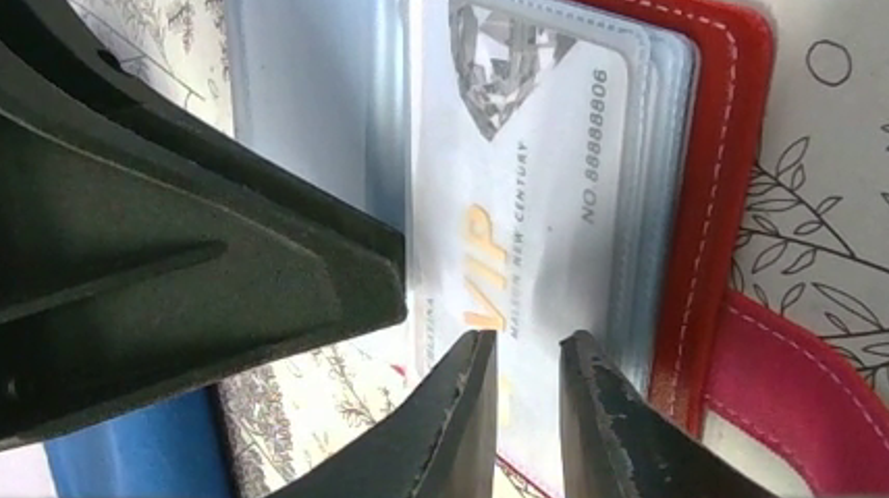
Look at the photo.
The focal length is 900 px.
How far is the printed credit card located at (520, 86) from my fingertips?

0.043 meters

